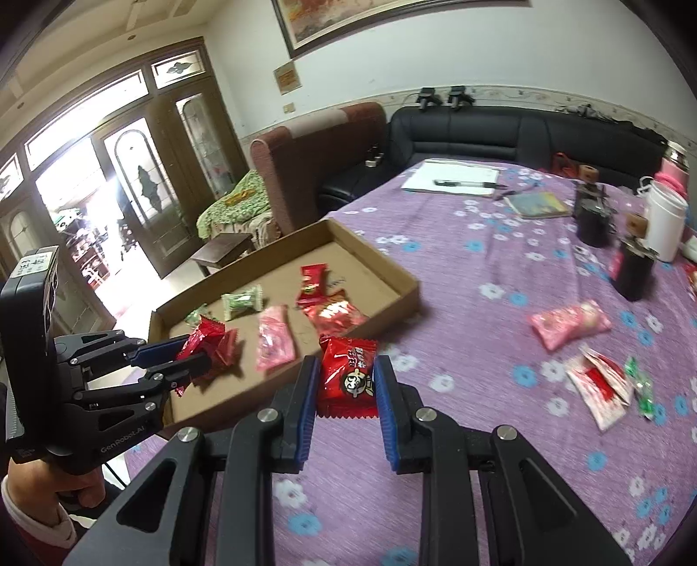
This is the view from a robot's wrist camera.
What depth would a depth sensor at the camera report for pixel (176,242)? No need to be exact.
around 261 cm
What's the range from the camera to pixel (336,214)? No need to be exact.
around 47 cm
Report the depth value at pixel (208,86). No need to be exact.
around 216 cm
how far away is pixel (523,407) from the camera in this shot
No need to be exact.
around 16 cm
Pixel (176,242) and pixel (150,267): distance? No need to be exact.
around 55 cm
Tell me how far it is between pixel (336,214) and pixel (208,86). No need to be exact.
around 332 cm
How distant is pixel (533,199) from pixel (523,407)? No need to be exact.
around 39 cm
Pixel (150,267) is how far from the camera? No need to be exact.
around 268 cm
